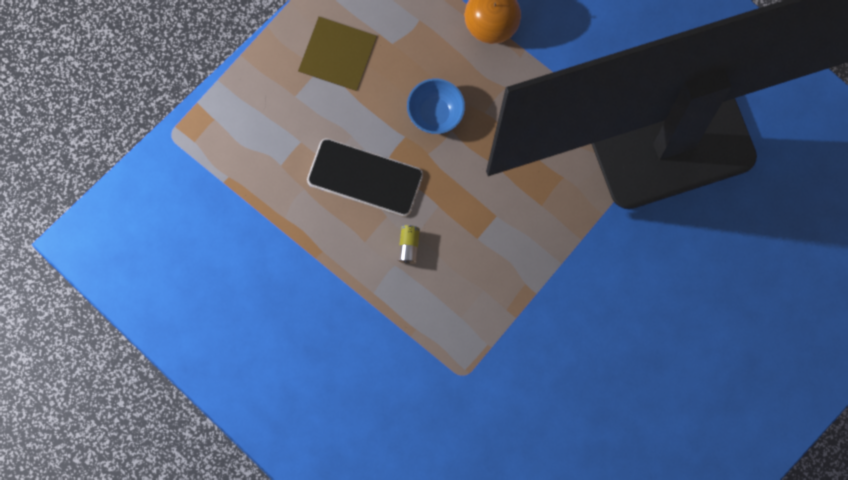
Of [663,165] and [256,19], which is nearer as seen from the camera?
[663,165]

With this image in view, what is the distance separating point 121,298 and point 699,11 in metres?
0.932

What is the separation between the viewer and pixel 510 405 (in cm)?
259.4

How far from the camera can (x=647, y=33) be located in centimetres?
273.6

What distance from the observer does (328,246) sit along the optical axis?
2.641m

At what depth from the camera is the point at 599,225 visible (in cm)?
266.2

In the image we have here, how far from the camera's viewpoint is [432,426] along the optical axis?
258.3 cm

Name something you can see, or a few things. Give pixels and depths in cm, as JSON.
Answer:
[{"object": "tile", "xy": [337, 53], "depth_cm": 271.0}, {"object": "bowl", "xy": [435, 106], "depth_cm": 269.3}]

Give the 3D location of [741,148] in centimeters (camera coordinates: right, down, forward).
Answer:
(45.4, -13.1, 268.7)

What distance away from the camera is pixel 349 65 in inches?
106.53

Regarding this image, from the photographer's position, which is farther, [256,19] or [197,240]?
[256,19]

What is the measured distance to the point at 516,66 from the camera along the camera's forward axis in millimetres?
2717

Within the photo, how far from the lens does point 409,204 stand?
2651mm

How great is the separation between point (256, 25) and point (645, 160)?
104.0 centimetres

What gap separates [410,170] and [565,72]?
0.489 meters

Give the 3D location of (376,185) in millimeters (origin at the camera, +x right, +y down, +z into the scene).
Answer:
(-67, -77, 2657)

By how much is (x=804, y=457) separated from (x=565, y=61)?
977mm
